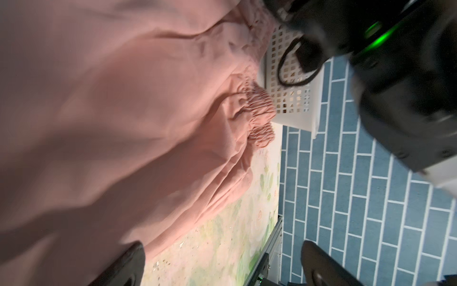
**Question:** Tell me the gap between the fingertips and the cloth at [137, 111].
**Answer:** About 100 mm.

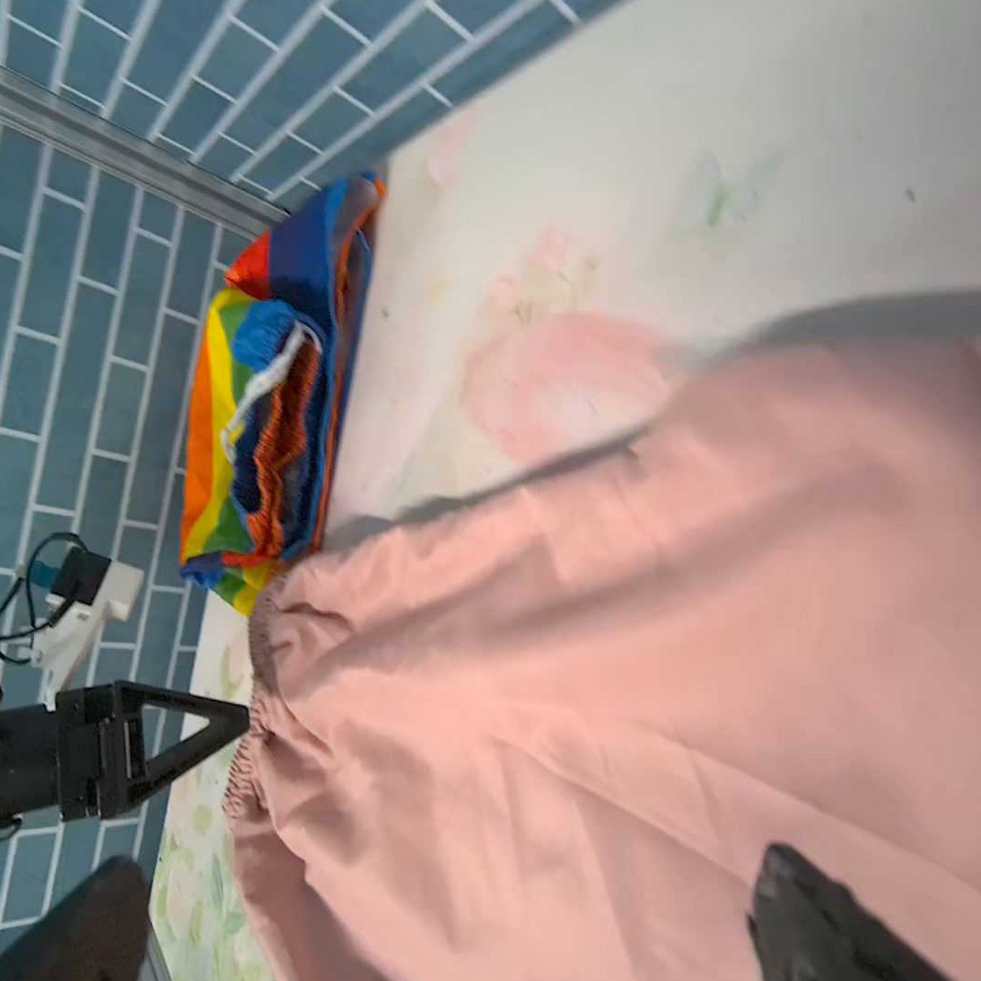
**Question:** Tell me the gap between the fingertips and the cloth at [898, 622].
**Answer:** About 167 mm.

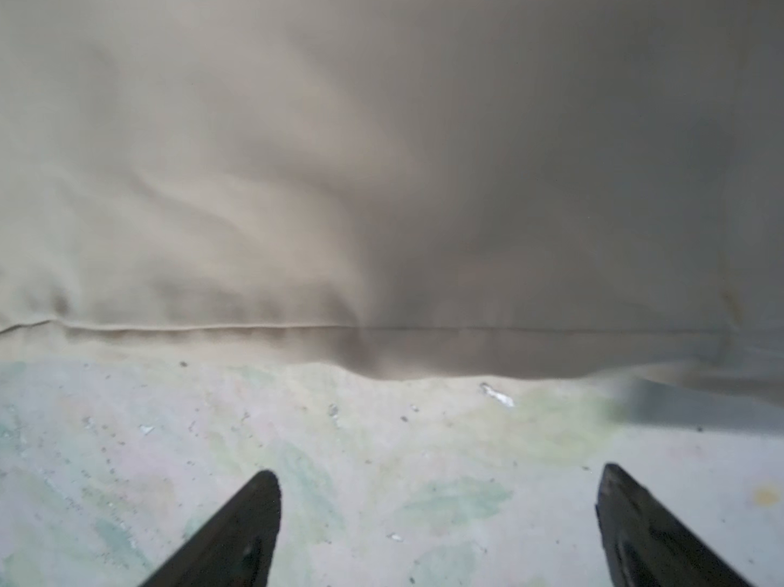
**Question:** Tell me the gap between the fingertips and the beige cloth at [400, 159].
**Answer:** About 79 mm.

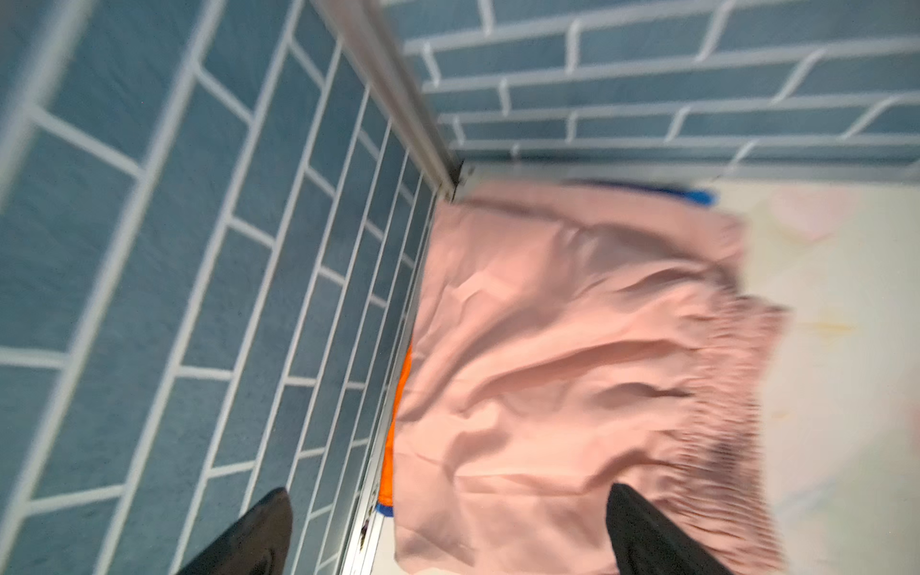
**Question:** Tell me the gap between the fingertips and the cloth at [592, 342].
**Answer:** About 157 mm.

